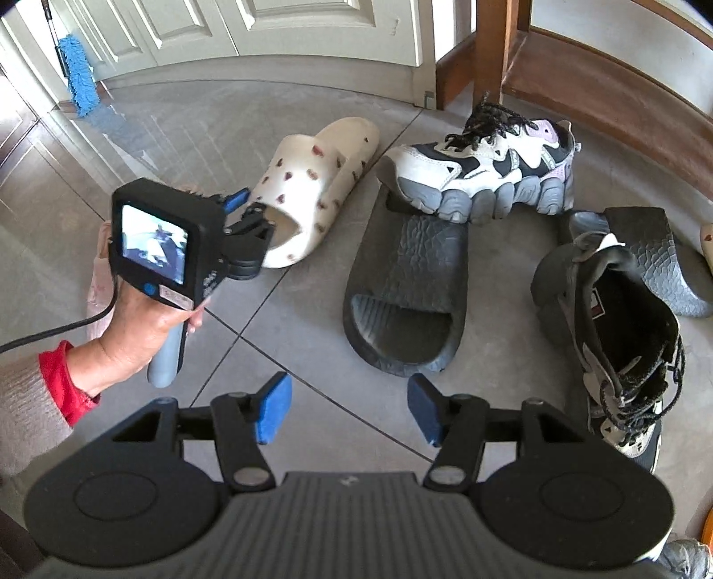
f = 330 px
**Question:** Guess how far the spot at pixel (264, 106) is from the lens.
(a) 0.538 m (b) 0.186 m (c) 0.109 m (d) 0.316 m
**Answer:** (a)

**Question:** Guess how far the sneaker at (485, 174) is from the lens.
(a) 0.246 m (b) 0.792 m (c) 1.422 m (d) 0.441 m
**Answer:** (a)

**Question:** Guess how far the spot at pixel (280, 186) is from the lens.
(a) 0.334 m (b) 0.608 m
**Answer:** (a)

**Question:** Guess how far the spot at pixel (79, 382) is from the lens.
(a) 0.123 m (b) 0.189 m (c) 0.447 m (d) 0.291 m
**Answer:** (b)

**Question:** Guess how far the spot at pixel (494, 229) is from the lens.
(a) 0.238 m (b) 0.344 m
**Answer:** (b)

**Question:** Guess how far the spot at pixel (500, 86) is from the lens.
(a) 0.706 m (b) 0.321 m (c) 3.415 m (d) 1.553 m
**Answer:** (b)

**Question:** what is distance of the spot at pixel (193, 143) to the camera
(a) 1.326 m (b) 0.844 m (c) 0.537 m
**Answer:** (c)

